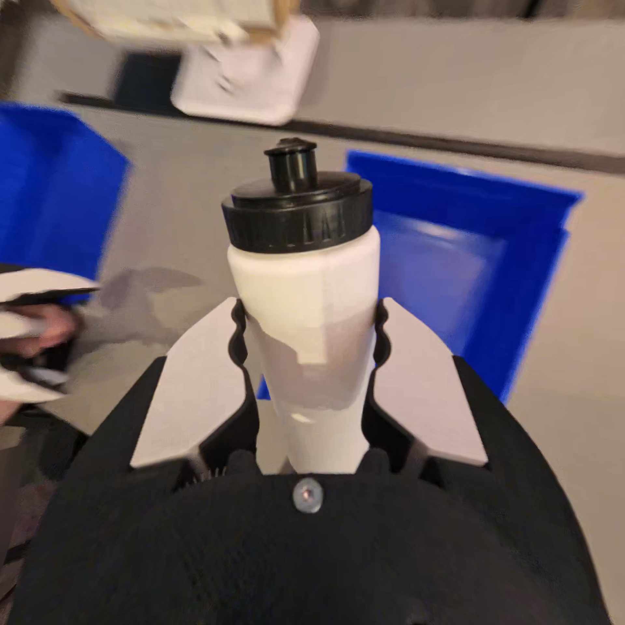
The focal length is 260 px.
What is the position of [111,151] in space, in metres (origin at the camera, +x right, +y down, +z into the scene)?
(-0.334, -0.268, 0.436)

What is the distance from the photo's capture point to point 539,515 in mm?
51

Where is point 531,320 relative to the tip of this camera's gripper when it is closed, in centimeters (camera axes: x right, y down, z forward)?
(19.0, 1.3, 8.0)

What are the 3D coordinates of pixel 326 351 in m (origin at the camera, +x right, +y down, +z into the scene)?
(0.006, 0.018, 0.121)

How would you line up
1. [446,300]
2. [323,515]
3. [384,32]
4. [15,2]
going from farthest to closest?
[15,2] → [384,32] → [446,300] → [323,515]

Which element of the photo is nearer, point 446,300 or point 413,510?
point 413,510

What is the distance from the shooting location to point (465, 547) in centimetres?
4.4

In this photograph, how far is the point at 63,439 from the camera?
620mm

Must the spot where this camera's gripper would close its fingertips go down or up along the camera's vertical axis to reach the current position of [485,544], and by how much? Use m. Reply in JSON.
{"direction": "down", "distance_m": 0.045}

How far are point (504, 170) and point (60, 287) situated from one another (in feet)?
1.640

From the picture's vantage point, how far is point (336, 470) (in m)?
0.180

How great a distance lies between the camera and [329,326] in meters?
0.113

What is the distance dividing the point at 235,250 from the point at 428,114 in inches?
15.39

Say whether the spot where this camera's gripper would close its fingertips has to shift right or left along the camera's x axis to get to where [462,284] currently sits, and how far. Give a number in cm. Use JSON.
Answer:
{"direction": "right", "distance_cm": 18.9}

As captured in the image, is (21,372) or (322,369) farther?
(21,372)

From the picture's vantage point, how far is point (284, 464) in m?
0.373

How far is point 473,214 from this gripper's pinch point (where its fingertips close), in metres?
0.259

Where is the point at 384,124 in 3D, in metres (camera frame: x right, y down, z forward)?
(0.101, -0.263, 0.367)

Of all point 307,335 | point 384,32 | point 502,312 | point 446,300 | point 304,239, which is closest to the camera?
point 304,239

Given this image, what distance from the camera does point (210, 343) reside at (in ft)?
0.312

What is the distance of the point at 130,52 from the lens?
0.501 m

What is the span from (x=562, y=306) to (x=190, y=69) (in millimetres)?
666

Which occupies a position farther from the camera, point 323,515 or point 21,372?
point 21,372

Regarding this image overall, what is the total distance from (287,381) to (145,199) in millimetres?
496

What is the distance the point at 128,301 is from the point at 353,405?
0.472 m

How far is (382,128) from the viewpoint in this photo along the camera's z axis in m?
0.368

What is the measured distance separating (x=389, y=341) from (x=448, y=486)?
0.049 meters
